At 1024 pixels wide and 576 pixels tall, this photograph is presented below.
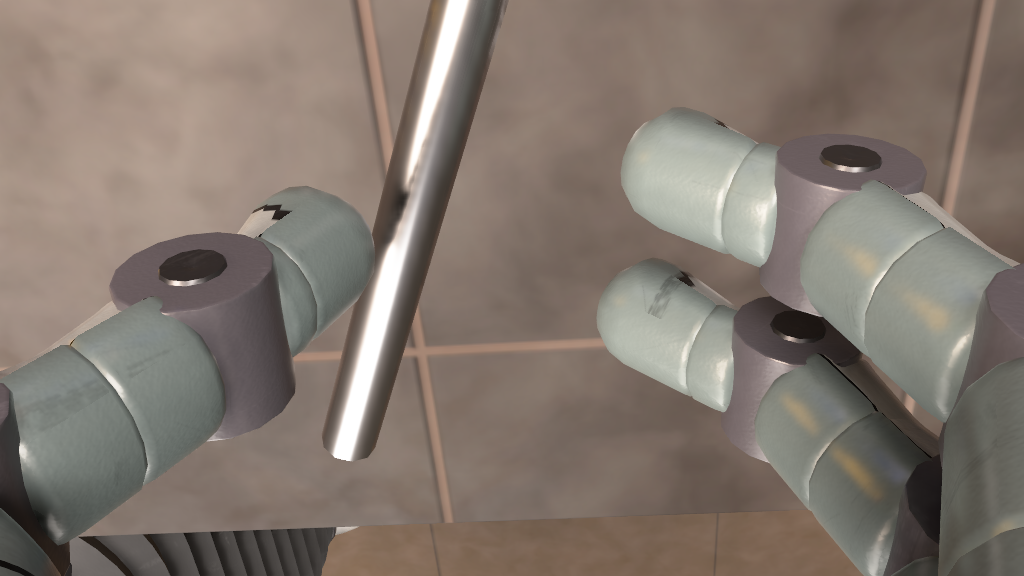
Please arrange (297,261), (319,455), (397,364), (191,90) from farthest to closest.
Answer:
(319,455) → (191,90) → (397,364) → (297,261)

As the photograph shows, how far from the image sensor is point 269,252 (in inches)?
4.21

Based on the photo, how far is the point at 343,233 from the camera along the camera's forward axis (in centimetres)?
11.8

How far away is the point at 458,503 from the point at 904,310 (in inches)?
10.40

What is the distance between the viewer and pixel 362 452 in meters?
0.163

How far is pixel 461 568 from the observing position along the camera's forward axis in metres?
1.481

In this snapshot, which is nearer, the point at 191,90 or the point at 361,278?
the point at 361,278

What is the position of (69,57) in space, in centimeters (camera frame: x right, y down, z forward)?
(-12.0, -6.2, 24.5)

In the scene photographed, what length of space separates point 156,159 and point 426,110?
163 millimetres

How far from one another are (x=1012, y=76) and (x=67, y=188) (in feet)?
0.876

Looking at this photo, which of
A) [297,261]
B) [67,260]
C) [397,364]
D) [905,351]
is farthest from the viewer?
[67,260]

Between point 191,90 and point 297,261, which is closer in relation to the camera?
point 297,261

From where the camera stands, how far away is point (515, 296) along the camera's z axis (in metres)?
0.282

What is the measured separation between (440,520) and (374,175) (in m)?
0.141

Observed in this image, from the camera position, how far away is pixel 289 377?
11.1cm

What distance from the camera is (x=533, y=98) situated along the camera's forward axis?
0.812 ft

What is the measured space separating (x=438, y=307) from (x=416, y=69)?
16.5 cm

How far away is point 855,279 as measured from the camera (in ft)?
0.295

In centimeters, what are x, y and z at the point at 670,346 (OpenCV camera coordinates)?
(2.1, 0.8, 12.0)

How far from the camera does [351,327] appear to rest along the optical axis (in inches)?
5.90

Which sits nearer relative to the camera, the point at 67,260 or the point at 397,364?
the point at 397,364

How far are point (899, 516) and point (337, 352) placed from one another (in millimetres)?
227

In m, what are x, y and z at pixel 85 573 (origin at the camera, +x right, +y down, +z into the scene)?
(-0.261, 0.174, 0.551)
